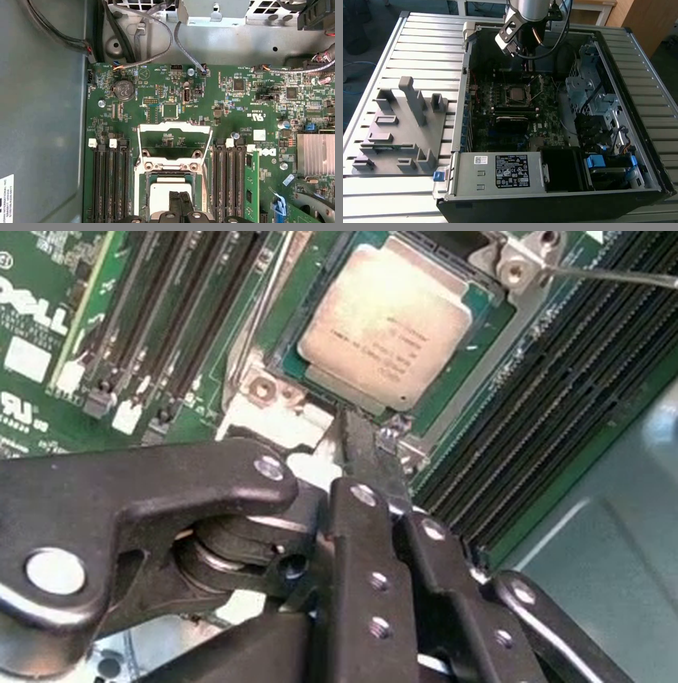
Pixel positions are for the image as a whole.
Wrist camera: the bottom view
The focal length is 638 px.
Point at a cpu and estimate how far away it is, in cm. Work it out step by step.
Location: (392, 316)
Endpoints: (327, 289), (444, 367)
Apparent span = sqrt((444 - 327)^2 + (367 - 289)^2) = 141 px
True span: about 4.3 cm
Depth = focal length * true span / apparent span = 638 * 4.3 / 141 = 19.5 cm
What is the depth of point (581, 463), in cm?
22.3
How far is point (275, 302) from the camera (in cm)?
19.5
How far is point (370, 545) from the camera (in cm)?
10.1
